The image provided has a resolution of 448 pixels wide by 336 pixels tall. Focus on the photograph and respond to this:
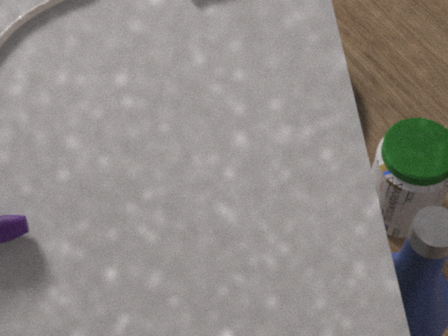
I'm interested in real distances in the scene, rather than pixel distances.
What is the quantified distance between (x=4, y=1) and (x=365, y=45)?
27.30 inches

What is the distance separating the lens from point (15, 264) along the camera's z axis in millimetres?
268

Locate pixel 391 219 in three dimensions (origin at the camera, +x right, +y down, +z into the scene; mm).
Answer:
(173, 53, 790)

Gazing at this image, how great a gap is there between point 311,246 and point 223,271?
3.2cm

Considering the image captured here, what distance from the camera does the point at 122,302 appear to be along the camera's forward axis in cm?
26.0

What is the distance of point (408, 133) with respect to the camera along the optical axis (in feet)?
2.46

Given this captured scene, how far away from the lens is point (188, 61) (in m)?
0.32

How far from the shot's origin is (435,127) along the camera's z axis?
0.75 metres

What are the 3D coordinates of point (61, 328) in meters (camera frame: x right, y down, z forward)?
(-0.054, 0.054, 0.255)

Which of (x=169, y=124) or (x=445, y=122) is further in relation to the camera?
(x=445, y=122)

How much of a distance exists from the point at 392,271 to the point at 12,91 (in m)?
0.17

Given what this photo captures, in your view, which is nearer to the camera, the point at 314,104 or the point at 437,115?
the point at 314,104

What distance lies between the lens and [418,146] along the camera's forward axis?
741 mm

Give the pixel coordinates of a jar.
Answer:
(410,171)

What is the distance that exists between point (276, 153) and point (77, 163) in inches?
2.99

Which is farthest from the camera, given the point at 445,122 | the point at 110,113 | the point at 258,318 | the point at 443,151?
the point at 445,122

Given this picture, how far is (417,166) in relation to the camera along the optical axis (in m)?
0.73

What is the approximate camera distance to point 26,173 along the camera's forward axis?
289mm
